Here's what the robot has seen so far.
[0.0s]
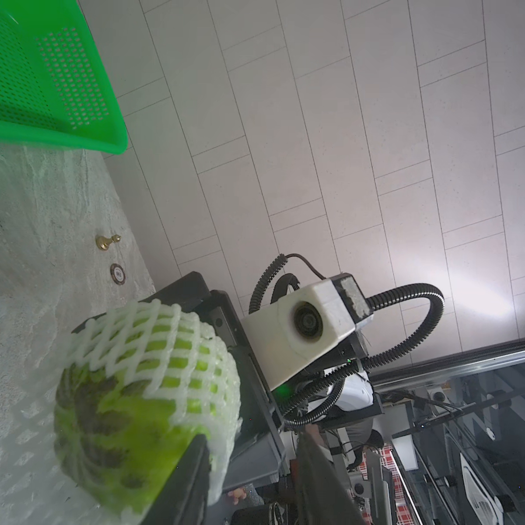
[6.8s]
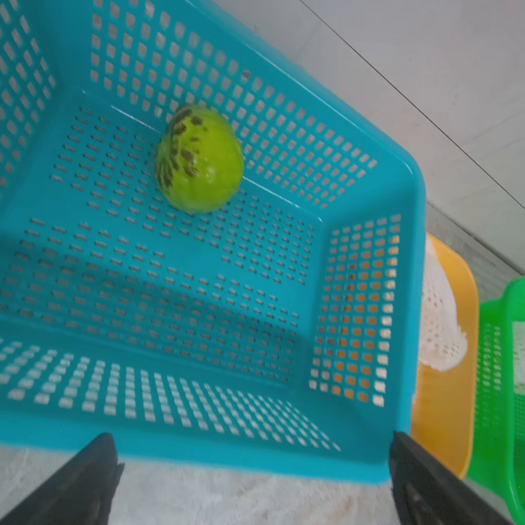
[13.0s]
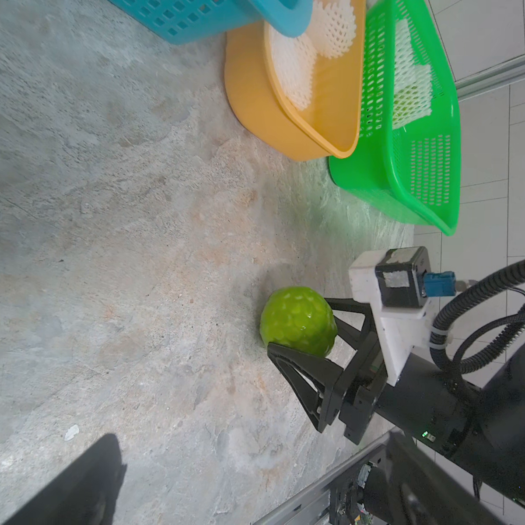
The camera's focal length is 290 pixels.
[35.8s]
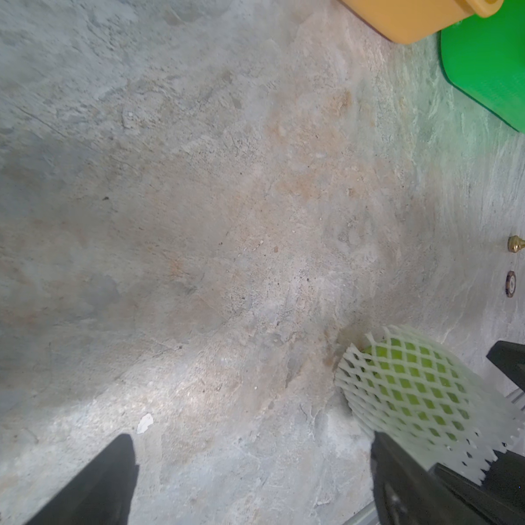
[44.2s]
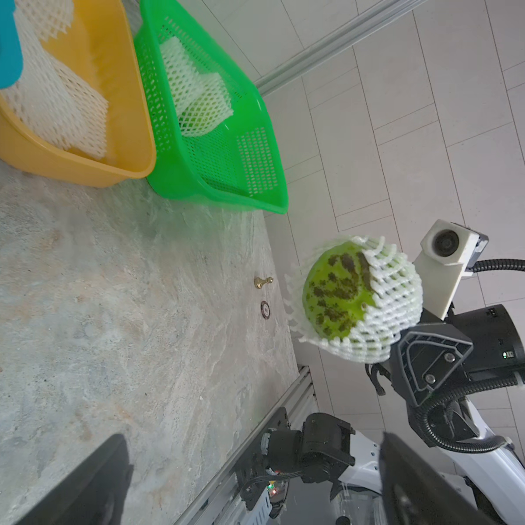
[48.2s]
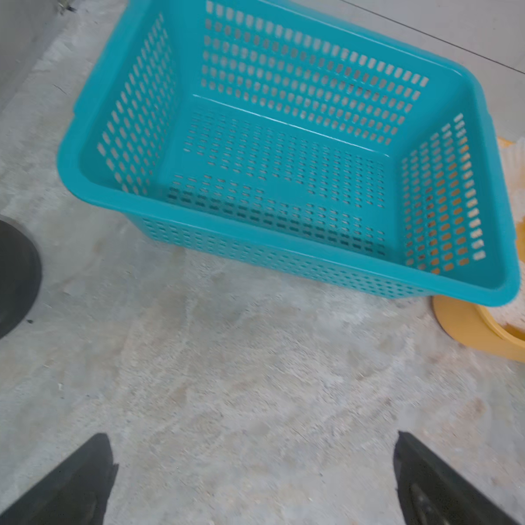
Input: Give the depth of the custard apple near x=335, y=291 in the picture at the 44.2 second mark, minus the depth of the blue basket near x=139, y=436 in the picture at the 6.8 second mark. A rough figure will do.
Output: 6 cm
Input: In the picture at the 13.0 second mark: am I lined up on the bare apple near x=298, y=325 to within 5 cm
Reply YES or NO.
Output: NO
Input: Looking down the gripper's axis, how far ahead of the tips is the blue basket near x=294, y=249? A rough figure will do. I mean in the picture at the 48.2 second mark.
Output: 12 cm
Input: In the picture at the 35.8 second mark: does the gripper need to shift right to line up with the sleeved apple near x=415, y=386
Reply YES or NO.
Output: YES
